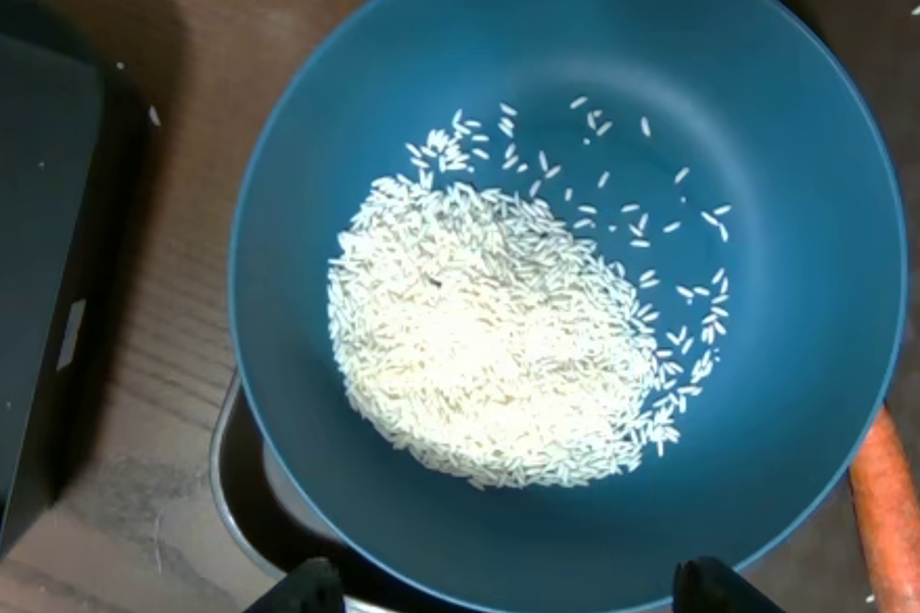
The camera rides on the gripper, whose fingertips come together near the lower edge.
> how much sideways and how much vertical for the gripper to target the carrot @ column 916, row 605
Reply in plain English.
Just 6.0 inches right and 4.8 inches down.
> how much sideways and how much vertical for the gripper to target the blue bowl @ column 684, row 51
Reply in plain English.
Just 2.2 inches right and 2.5 inches up.
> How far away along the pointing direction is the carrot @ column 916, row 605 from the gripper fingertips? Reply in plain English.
4.5 inches forward.
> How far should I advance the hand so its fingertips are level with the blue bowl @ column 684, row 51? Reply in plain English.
6.5 inches forward.
